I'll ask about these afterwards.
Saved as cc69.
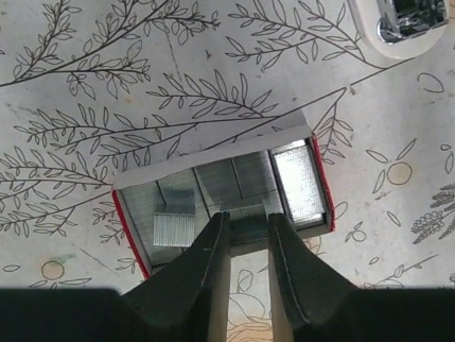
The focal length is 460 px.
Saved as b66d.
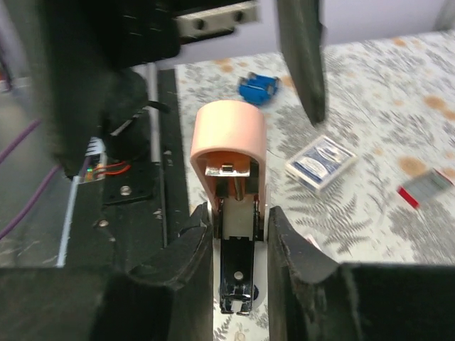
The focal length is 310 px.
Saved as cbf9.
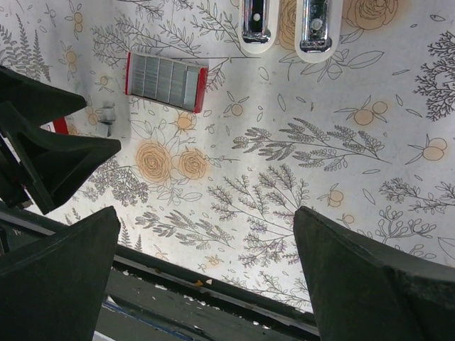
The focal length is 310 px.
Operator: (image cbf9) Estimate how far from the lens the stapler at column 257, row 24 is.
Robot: In camera coordinates, the stapler at column 257, row 24 has a depth of 205 mm.
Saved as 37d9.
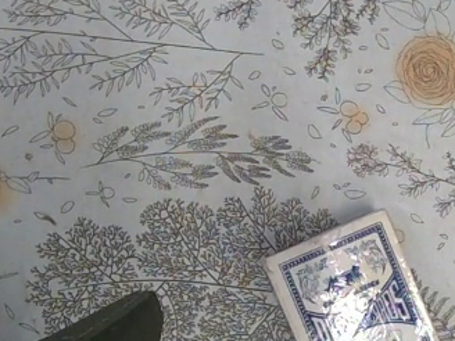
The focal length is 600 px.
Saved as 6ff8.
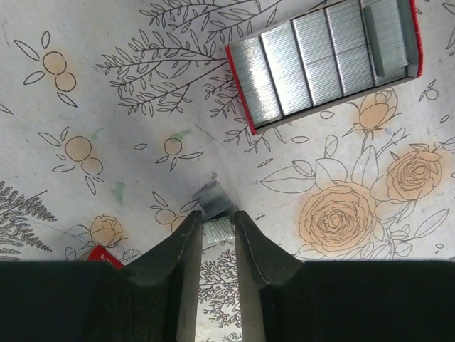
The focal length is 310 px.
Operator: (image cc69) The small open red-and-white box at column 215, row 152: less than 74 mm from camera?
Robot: no
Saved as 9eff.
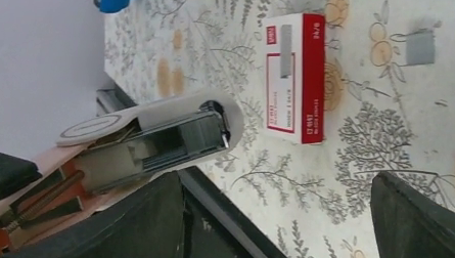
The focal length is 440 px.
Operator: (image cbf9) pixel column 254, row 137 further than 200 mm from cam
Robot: yes
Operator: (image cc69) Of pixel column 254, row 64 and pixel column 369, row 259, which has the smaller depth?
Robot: Checking pixel column 254, row 64 against pixel column 369, row 259, the one with less depth is pixel column 254, row 64.
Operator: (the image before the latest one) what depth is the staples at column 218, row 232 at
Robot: By my estimate, the staples at column 218, row 232 are 153 mm from the camera.
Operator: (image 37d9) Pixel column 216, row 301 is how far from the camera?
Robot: Measured from the camera, pixel column 216, row 301 is 301 mm away.
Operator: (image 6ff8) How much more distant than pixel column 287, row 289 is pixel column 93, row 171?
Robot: Along the optical axis, pixel column 93, row 171 is offset behind pixel column 287, row 289 by 99 mm.
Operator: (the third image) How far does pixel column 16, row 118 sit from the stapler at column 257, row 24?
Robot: The vector from the stapler at column 257, row 24 to pixel column 16, row 118 has a length of 158 mm.
